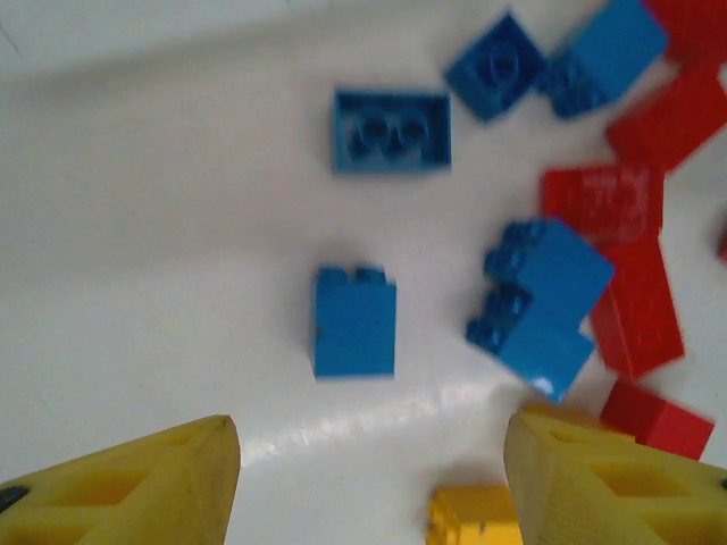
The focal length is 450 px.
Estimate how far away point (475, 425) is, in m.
0.221
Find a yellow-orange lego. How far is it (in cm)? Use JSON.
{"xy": [468, 516], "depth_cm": 19.7}
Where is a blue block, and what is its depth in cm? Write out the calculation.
Location: (354, 305)
Endpoints: (315, 321), (394, 321)
Apparent span = 394 - 315 = 79 px
Real span ≈ 3.1 cm
Distance from the camera = focal length * real span / apparent span = 450 * 3.1 / 79 = 17.7 cm
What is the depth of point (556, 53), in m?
0.196
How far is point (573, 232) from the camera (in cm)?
18.8
